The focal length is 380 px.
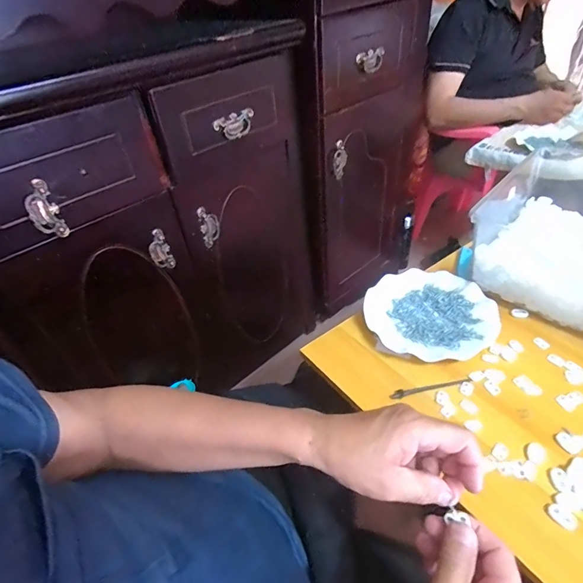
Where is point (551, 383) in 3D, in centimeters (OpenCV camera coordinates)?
(32.2, 11.3, 46.7)

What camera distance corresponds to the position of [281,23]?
0.679 metres

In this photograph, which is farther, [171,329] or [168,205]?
[171,329]

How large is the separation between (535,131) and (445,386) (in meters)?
0.935

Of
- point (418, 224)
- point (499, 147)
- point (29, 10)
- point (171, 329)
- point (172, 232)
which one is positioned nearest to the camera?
point (29, 10)

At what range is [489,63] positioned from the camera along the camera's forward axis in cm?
119.8

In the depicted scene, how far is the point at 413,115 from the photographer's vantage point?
1.038 meters

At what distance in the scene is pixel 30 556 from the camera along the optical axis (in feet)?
0.606

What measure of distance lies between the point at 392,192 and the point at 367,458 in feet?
3.194

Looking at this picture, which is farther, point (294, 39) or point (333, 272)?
point (333, 272)

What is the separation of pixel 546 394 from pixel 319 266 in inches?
27.36

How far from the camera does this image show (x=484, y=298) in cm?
56.4

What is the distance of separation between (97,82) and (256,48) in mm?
295

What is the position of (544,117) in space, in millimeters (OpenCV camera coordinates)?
(719, -495, 1073)

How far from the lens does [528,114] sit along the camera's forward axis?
1076 millimetres

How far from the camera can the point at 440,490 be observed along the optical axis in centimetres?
30.1

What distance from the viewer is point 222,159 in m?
0.725

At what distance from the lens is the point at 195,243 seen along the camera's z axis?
2.567 feet

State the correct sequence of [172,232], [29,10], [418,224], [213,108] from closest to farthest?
[29,10]
[213,108]
[172,232]
[418,224]

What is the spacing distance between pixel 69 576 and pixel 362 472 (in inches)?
7.70

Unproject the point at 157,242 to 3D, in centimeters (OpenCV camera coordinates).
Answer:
(-25.3, -9.2, 71.1)

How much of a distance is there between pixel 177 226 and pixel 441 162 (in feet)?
3.322

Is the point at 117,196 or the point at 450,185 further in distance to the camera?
the point at 450,185
